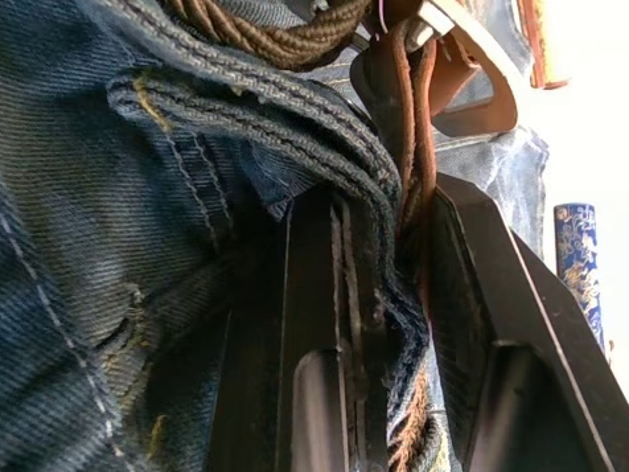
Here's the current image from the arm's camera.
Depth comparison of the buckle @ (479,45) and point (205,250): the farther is point (205,250).
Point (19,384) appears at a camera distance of 2.8 inches.
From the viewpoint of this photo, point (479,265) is 2.6 inches away.
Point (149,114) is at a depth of 2.9 inches.
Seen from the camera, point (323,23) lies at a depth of 2.9 inches.
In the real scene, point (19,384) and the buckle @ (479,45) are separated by 3.2 inches, point to point.
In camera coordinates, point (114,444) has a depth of 3.0 inches.
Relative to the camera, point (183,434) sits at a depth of 3.3 inches.
